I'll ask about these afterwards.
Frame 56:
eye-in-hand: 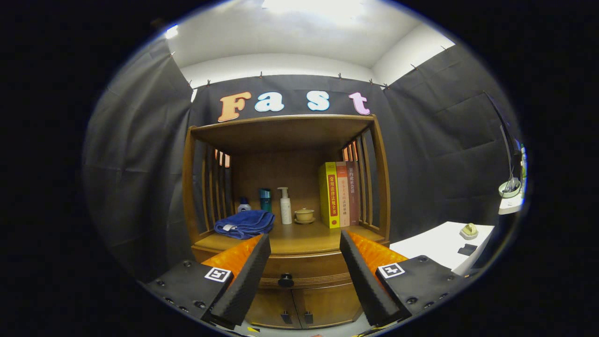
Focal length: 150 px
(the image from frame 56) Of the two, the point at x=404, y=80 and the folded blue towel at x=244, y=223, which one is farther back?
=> point at x=404, y=80
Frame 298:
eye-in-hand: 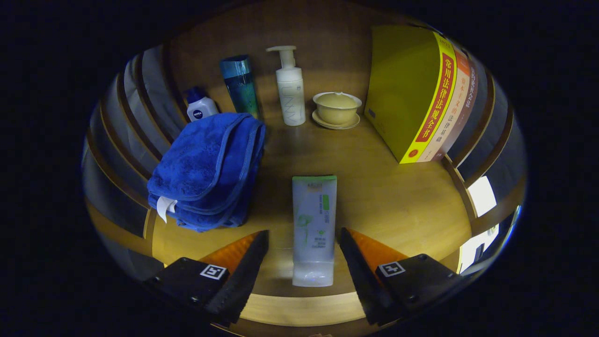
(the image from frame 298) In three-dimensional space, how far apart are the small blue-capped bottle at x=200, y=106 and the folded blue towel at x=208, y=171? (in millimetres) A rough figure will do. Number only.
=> 221
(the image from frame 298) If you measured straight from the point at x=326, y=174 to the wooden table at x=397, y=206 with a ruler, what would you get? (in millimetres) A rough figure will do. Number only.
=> 121
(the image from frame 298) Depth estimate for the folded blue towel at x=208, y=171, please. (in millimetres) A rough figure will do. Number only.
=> 149
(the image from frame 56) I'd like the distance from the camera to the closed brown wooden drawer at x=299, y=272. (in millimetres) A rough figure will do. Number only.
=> 337
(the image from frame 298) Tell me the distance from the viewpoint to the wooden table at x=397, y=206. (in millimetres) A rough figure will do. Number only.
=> 183
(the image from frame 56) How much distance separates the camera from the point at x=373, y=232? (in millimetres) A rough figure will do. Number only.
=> 445
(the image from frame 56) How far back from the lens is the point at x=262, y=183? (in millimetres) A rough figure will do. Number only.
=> 775
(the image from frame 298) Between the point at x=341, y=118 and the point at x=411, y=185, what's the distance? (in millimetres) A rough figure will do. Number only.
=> 186
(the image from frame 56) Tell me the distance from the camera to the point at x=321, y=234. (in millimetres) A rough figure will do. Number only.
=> 499
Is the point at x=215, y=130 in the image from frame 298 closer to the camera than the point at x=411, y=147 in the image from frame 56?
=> Yep
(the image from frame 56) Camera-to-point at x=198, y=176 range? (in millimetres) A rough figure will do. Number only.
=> 1017
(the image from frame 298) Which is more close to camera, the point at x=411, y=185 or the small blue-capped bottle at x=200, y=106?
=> point at x=411, y=185
